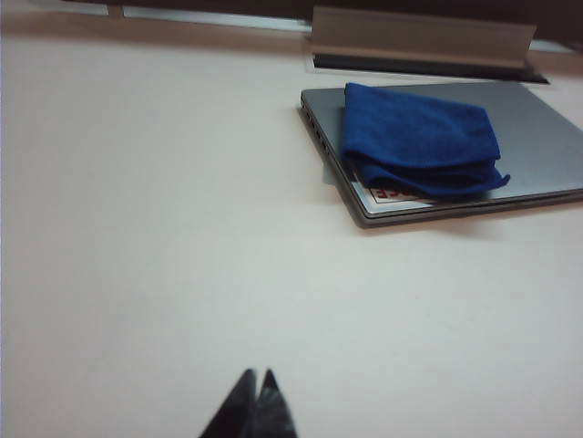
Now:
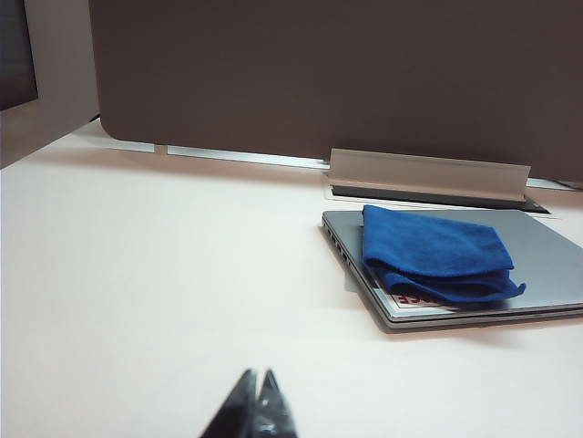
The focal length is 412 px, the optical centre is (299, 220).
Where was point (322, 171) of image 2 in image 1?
[303, 34]
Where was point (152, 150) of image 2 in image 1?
[105, 12]
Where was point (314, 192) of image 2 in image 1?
[294, 62]
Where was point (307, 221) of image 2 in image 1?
[284, 101]
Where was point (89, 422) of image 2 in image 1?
[61, 333]
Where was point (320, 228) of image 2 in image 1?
[298, 110]
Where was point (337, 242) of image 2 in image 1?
[316, 128]
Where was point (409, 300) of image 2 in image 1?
[387, 194]
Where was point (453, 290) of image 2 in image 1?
[434, 182]
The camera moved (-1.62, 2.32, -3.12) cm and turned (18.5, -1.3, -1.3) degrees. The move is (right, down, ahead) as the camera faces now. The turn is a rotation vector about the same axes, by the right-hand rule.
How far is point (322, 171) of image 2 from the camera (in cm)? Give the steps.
Match in image 1: (303, 34)
Lens distortion: small
Without the rotation = (303, 34) rotated by (-18.5, 1.3, 1.3) degrees = (314, 178)
Disparity in x = 314 - 322 = -8 px, too small to triangulate
Depth ~ 82.0 cm
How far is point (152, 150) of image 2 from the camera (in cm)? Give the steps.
Match in image 1: (105, 12)
Lens distortion: small
Without the rotation = (105, 12) rotated by (-18.5, 1.3, 1.3) degrees = (138, 158)
Disparity in x = 138 - 152 = -14 px
Pixels from centre = 138 - 299 = -161 px
Depth = (focal length * move right - pixels from centre * move ahead) / disparity = (412 * (-1.62) - (-161) * (-3.12)) / (-14) = (-667.44 - 502.32) / (-14) = -1169.76 / (-14) = 83.6 cm
